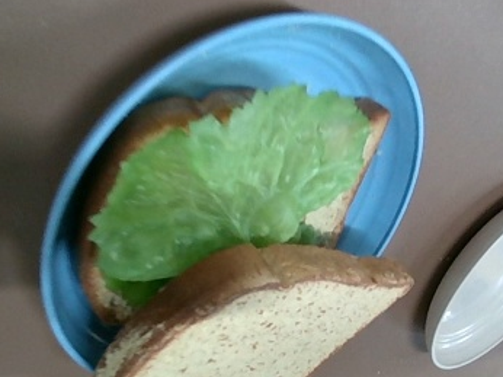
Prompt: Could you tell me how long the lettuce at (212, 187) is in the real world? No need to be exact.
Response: Approximately 10cm.

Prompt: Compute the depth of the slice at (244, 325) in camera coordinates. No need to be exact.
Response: Approximately 22cm.

